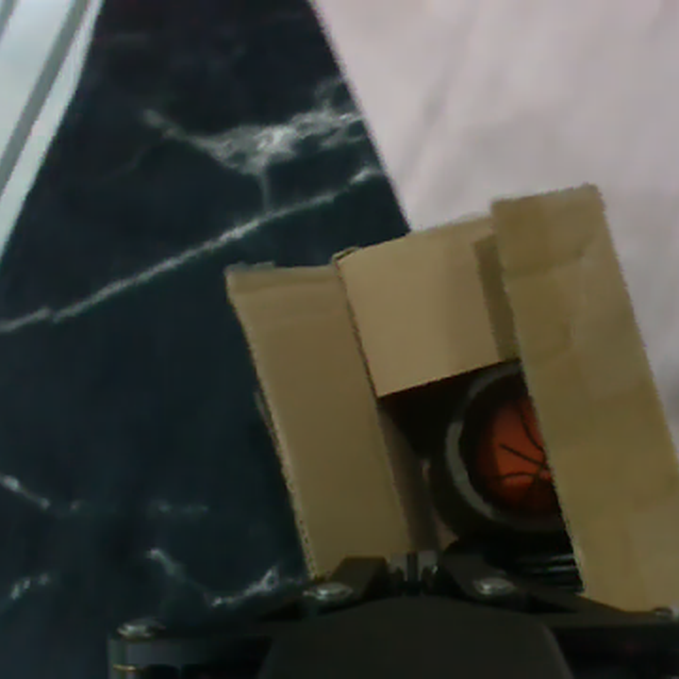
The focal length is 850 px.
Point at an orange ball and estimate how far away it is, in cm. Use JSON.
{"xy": [512, 461], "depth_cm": 41.2}
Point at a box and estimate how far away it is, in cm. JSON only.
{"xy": [491, 293], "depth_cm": 32.7}
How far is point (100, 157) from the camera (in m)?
0.486
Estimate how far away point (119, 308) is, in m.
0.483
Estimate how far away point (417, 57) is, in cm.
47.8
